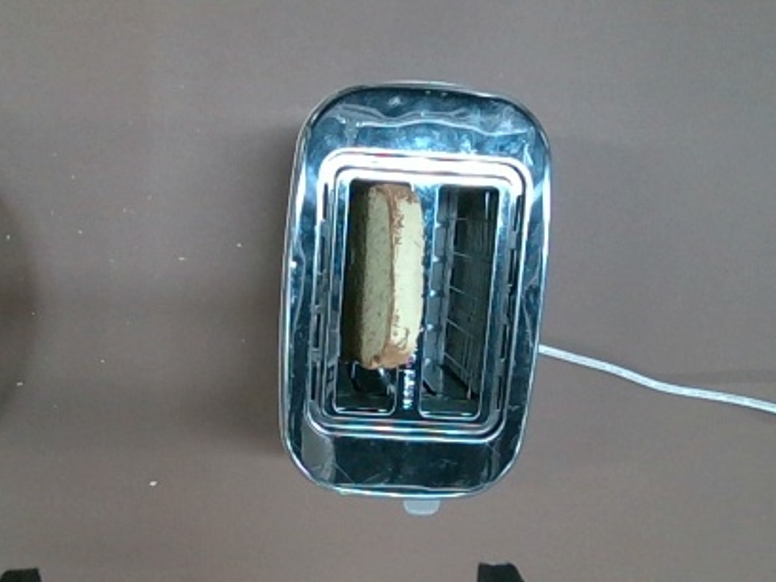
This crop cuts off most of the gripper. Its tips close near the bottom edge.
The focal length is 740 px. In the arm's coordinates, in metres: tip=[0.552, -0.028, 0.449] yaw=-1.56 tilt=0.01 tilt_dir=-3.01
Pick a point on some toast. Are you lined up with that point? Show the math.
Toast: at (384, 275)
Where the gripper would land: (286, 353)
Error right in the picture ≈ 0.056 m
Error up in the picture ≈ 0.047 m
Picture right, in the arm's axes = (cos(yaw), sin(yaw)) = (cos(-1.56), sin(-1.56)) = (0.011, -1.000)
Picture up, in the arm's axes = (-sin(yaw), cos(yaw)) = (1.000, 0.011)
Move = error right × picture right + error up × picture up = 0.056 × (0.011, -1.000) + 0.047 × (1.000, 0.011) = (0.048, -0.055) m
New position = tip + move = (0.552, -0.028) + (0.048, -0.055) = (0.600, -0.083) m
Length of the move = √(0.048² + (-0.055)²) = 0.073 m
Lined up (within 0.02 m)? 0.073 ≥ 0.02, so no
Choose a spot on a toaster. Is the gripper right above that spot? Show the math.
Toaster: at (532, 309)
Where the gripper would land: (286, 353)
Error right in the picture ≈ 0.148 m
Error up in the picture ≈ 0.024 m
Picture right, in the arm's axes = (cos(yaw), sin(yaw)) = (cos(-1.56), sin(-1.56)) = (0.011, -1.000)
Picture up, in the arm's axes = (-sin(yaw), cos(yaw)) = (1.000, 0.011)
Move = error right × picture right + error up × picture up = 0.148 × (0.011, -1.000) + 0.024 × (1.000, 0.011) = (0.026, -0.148) m
New position = tip + move = (0.552, -0.028) + (0.026, -0.148) = (0.578, -0.176) m
Length of the move = √(0.026² + (-0.148)²) = 0.150 m
Lined up (within 0.02 m)? 0.150 ≥ 0.02, so no
